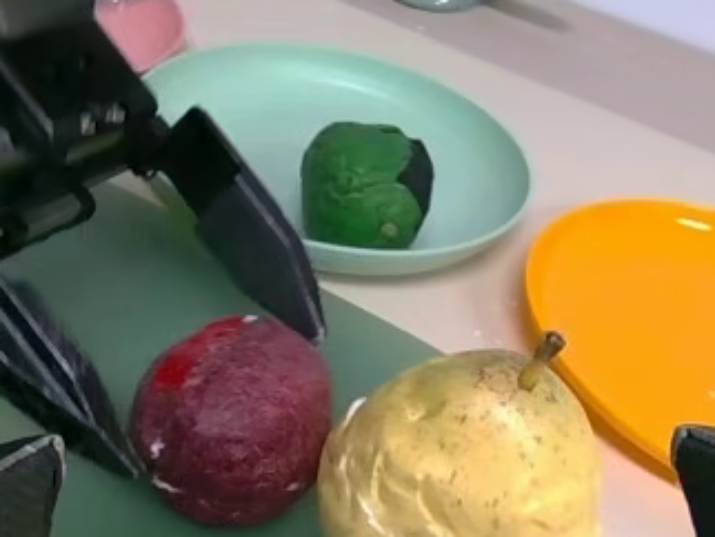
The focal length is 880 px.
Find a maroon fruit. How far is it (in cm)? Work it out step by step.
Pixel: (232, 422)
Edge pixels: (230, 318), (230, 524)
Size in the image = 524 - 318 = 206 px
Real size ≈ 5.9 cm
Depth = focal length · real size / size in the image = 880 · 5.9 / 206 = 25.2 cm
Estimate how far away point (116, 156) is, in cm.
25.4
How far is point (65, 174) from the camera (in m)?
0.24
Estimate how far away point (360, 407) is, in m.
0.22
